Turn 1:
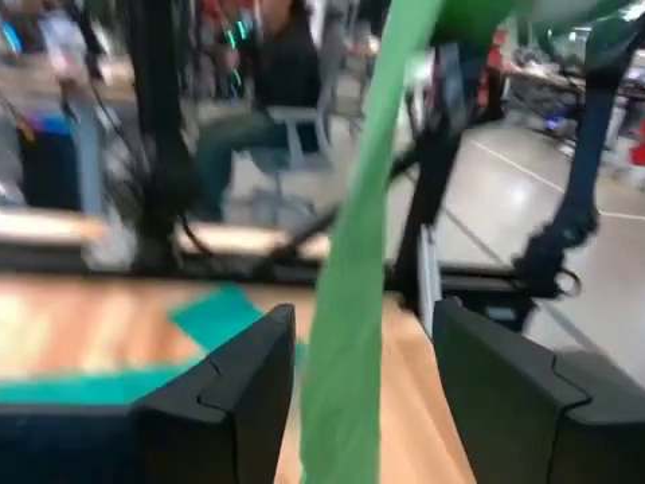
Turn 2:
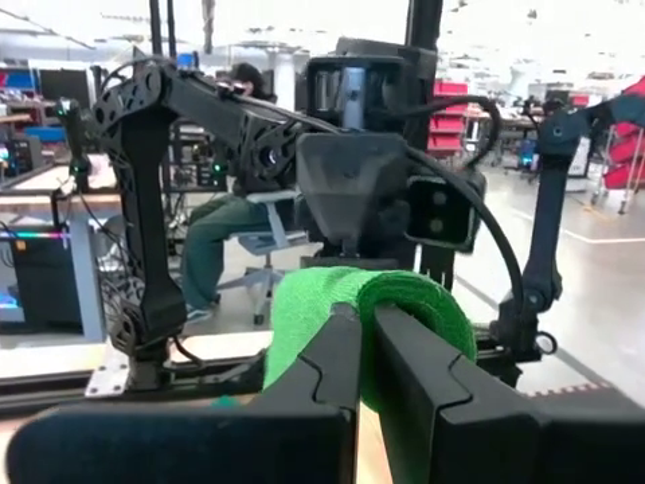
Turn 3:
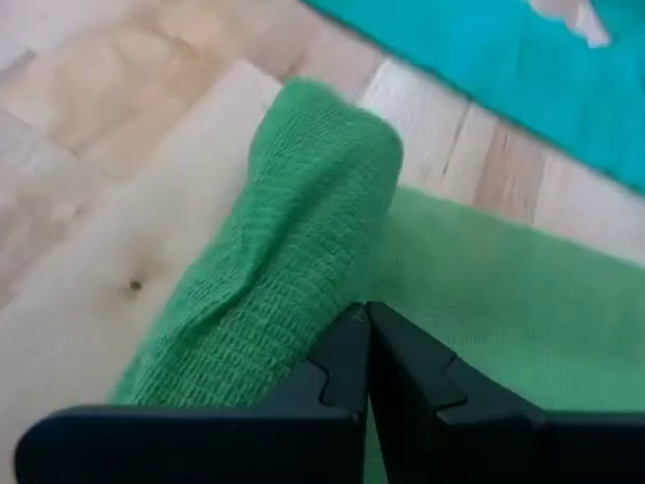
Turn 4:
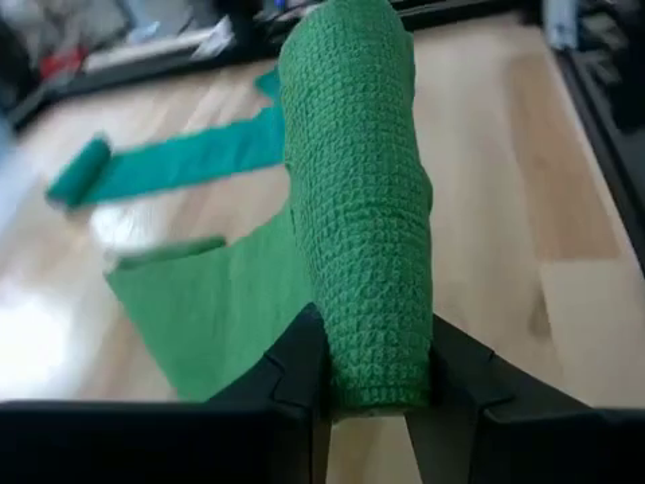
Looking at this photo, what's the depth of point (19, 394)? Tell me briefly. About 29.8cm.
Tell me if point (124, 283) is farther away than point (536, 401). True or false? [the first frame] true
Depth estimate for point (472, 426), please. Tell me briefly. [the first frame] Looks like 8.2cm.
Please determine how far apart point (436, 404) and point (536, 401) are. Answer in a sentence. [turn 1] They're about 45.3cm apart.
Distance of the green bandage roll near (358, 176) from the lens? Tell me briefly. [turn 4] Somewhere near 9.0cm.
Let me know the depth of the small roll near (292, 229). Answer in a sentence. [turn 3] The small roll near (292, 229) sits about 10.9cm away.
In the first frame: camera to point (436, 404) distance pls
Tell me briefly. Maybe 47.7cm.
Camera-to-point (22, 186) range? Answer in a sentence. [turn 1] Its depth is about 211.9cm.
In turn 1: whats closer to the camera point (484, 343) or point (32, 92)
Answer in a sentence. I'd say point (484, 343).
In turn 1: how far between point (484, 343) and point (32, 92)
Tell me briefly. Approximately 217.6cm.
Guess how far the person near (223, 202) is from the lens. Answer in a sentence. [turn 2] Its depth is about 245.3cm.
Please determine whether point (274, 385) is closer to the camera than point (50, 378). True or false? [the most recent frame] true
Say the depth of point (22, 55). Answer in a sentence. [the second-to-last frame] Its depth is about 12.7cm.
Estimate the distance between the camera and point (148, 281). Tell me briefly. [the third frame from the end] Roughly 56.0cm.
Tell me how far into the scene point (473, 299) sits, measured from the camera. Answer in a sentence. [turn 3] It's roughly 14.6cm from the lens.
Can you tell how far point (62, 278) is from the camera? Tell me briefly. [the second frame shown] 212.9cm from the camera.
